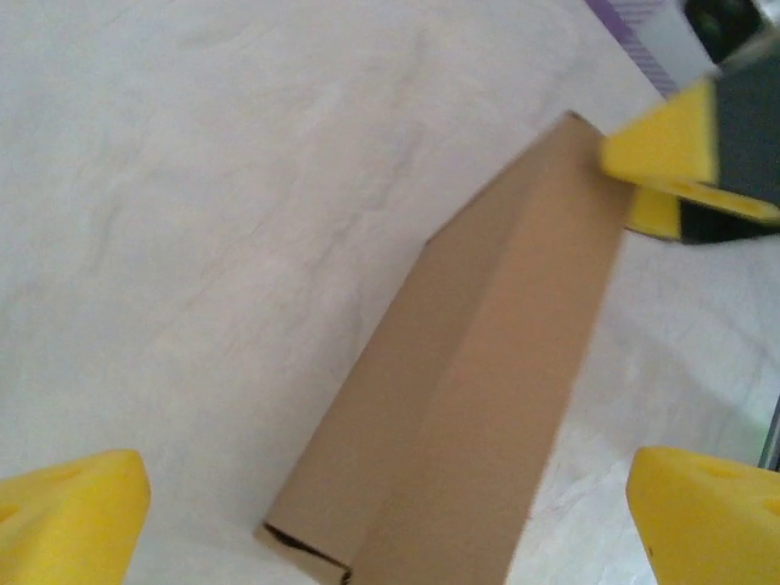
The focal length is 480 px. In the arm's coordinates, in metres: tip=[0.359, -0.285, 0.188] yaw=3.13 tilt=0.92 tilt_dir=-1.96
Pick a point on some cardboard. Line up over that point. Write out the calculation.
Cardboard: at (410, 488)
Going straight down, the gripper lands at: (239, 481)
Gap right in the image ≈ 0.023 m
Gap up in the image ≈ -0.003 m
Image right, in the arm's axes = (cos(yaw), sin(yaw)) = (cos(3.13), sin(3.13)) = (-1.000, 0.012)
Image up, in the arm's axes = (-sin(yaw), cos(yaw)) = (-0.012, -1.000)
Move = gap right * image right + gap up * image up = 0.023 * (-1.000, 0.012) + (-0.003) * (-0.012, -1.000) = (-0.023, 0.003) m
New position = tip + move = (0.359, -0.285) + (-0.023, 0.003) = (0.336, -0.282) m
Distance to move = sqrt((-0.023)^2 + 0.003^2) = 0.023 m
Lined up before the move (within 0.02 m)? 0.023 >= 0.02, so no
